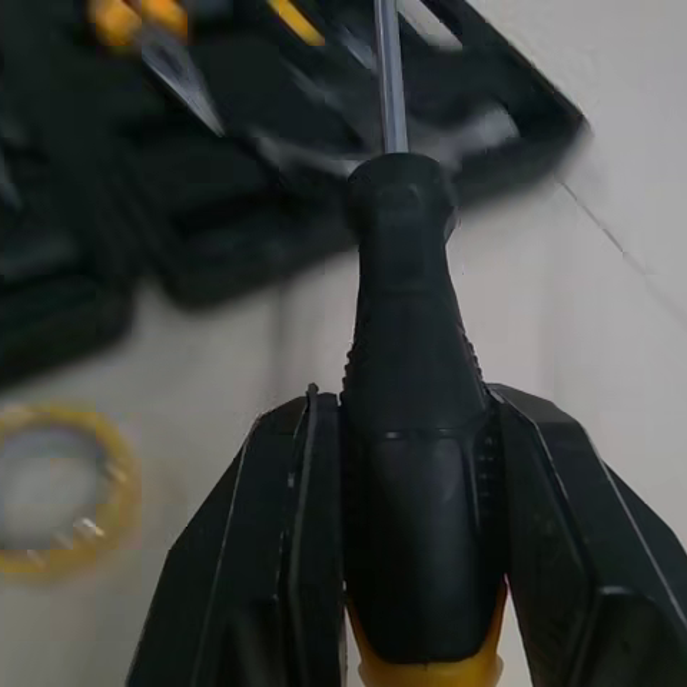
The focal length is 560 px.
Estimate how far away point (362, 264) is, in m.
0.10
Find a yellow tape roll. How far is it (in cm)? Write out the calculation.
Pixel: (95, 533)
Edge pixels: (38, 408), (38, 580)
Apparent span = 580 - 408 = 172 px
Real span ≈ 4.7 cm
Distance = focal length × real span / apparent span = 560 × 4.7 / 172 = 15.3 cm
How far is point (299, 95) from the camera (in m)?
0.23
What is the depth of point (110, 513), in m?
0.15
